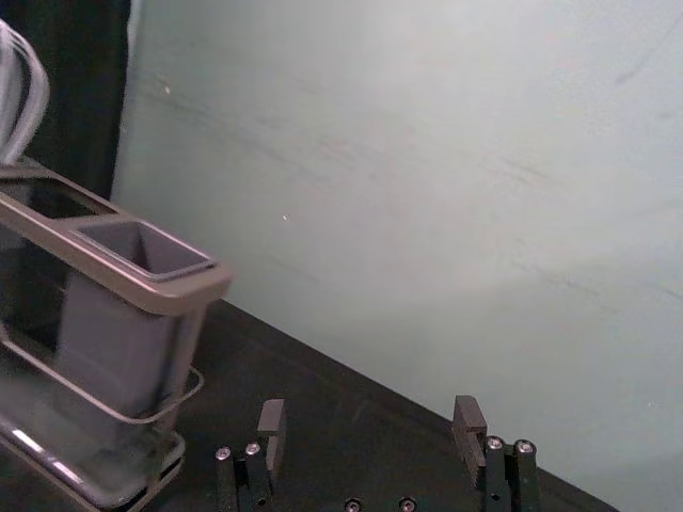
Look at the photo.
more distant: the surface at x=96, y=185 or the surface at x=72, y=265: The surface at x=96, y=185
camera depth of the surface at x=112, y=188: 93.2cm
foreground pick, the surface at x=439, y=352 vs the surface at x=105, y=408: The surface at x=105, y=408
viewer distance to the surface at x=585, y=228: 64.5cm
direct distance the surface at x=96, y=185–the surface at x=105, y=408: 80.0cm
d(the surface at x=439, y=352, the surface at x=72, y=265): 66.5cm
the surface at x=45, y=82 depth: 25.6cm
